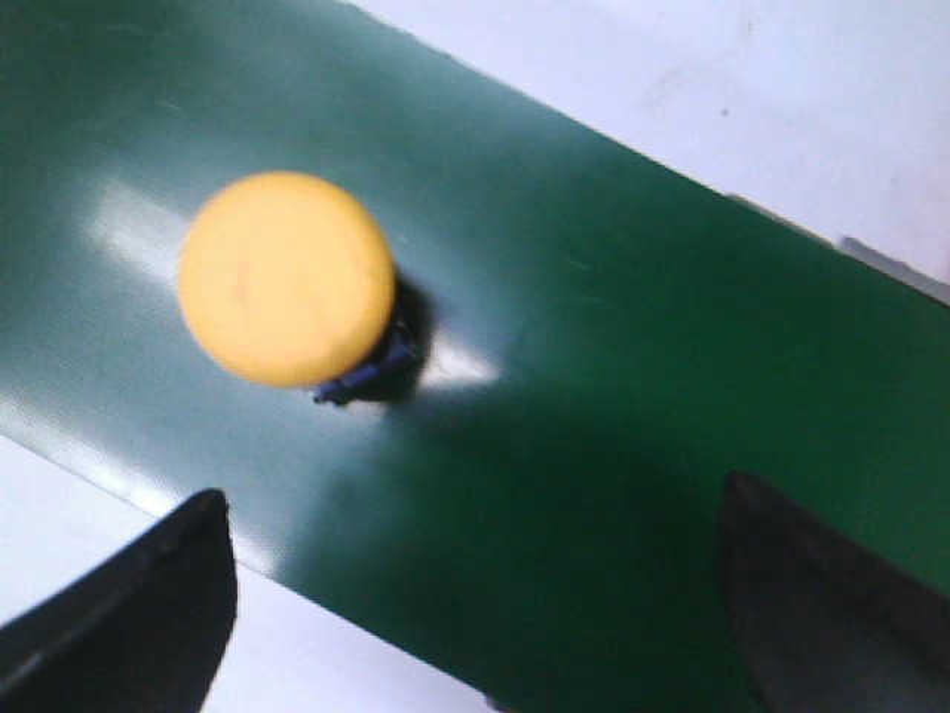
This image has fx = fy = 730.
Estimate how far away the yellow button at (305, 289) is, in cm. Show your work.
Actual span ≈ 3.7 cm
Endpoints: (191, 232), (383, 328)
Span in pixels = √((383 − 191)² + (328 − 232)²) = 215 px
Depth = focal length × actual span ÷ span in pixels = 730 × 3.7 ÷ 215 = 12.6 cm
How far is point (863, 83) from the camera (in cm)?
28.0
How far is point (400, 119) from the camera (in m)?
0.204
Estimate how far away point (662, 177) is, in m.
0.204
